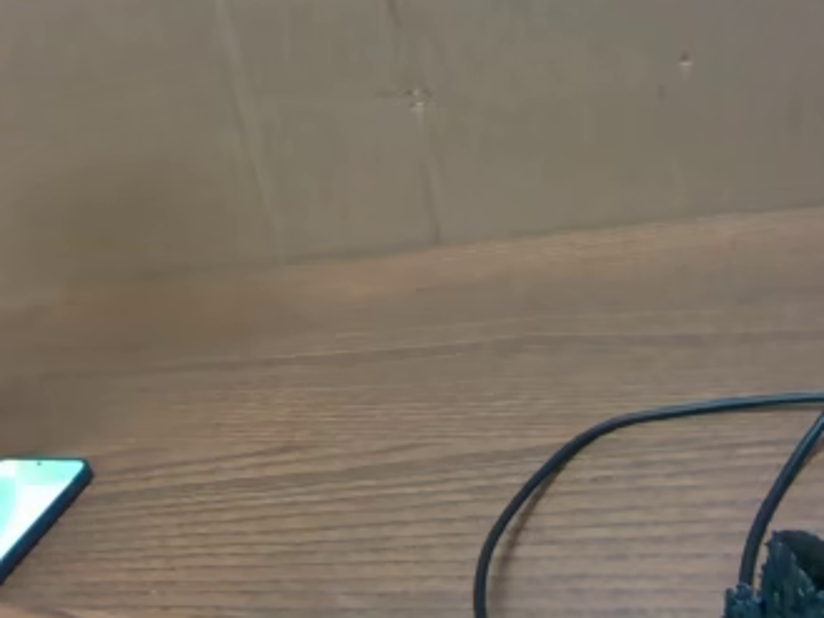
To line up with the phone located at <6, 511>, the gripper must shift left.
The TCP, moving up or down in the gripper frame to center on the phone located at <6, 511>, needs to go 23.4 centimetres down.
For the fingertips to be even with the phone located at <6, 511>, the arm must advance 27.7 centimetres.
